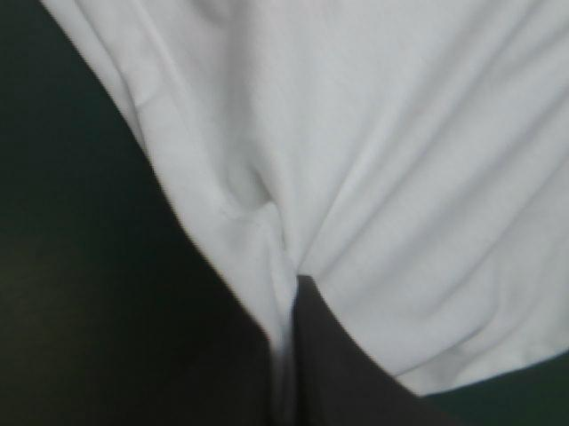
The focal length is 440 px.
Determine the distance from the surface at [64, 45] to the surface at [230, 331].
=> 11.4 centimeters.
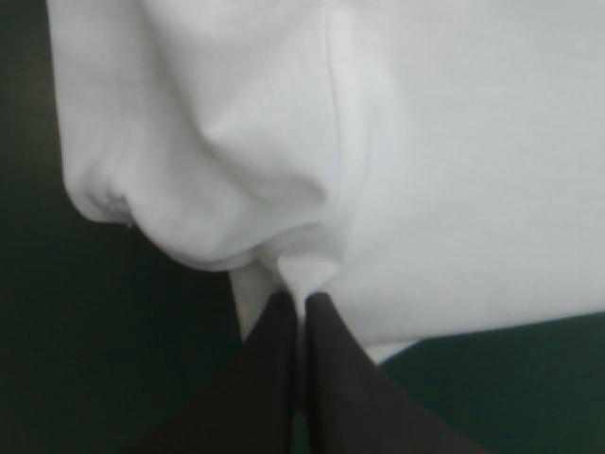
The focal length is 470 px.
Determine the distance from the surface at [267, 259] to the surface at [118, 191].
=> 4.0 centimeters.
